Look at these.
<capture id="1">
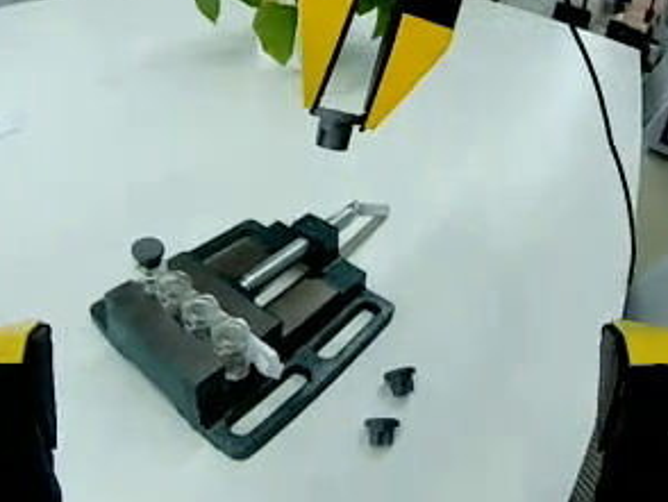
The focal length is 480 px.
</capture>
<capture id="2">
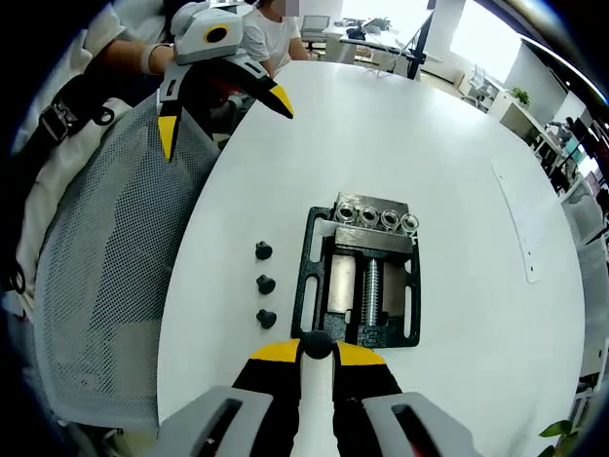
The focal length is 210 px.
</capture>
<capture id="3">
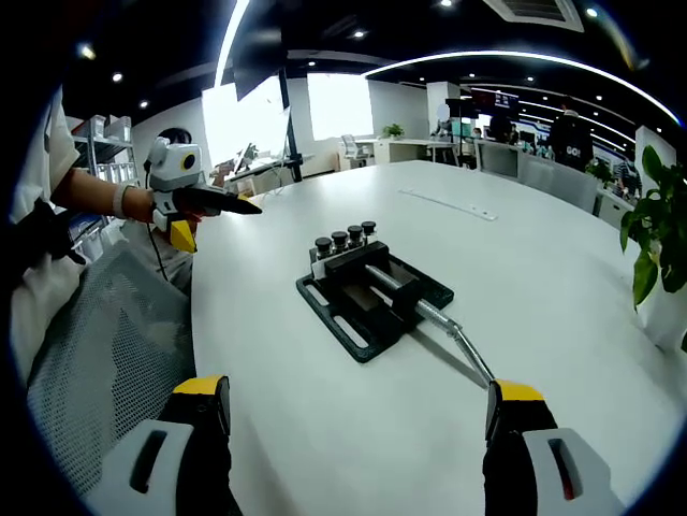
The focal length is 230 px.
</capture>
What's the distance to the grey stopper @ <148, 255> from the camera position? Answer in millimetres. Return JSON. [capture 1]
{"value_mm": 245}

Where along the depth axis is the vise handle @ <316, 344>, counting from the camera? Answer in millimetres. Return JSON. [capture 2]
{"value_mm": 109}

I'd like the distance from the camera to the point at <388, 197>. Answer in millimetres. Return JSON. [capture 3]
{"value_mm": 589}

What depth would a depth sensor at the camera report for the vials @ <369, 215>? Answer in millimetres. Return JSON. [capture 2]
{"value_mm": 194}

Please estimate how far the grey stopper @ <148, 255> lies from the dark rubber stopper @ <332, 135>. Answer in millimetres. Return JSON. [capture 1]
{"value_mm": 129}

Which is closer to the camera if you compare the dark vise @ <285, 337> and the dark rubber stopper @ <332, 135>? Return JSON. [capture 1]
{"value": "dark rubber stopper"}

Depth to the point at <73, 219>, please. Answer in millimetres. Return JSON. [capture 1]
{"value_mm": 345}

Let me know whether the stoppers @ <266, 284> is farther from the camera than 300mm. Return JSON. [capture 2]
{"value": false}

